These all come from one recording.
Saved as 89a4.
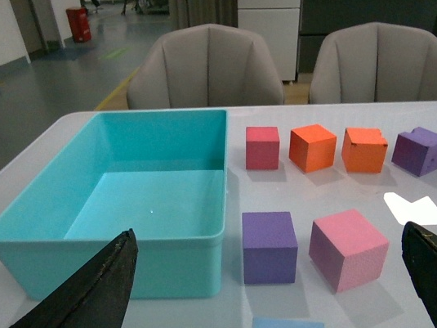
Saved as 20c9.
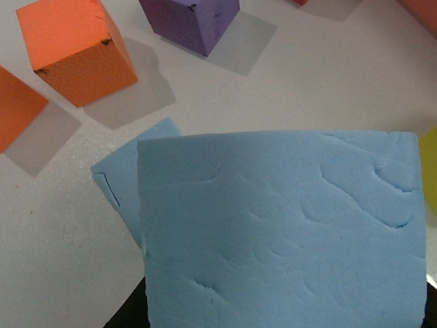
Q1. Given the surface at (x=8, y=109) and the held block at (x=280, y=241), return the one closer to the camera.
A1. The held block at (x=280, y=241).

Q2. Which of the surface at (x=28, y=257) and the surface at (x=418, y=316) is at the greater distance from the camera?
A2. The surface at (x=28, y=257).

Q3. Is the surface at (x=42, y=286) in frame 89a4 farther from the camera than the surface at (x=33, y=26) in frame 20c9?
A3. Yes.

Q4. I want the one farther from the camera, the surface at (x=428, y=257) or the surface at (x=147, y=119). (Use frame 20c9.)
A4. The surface at (x=147, y=119).

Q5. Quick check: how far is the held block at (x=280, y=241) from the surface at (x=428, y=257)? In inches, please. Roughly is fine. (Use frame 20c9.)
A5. About 8 inches.

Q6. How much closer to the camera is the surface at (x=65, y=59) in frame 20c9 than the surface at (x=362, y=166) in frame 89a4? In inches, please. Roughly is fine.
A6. 13 inches.

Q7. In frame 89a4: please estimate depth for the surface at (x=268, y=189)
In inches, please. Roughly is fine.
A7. About 21 inches.

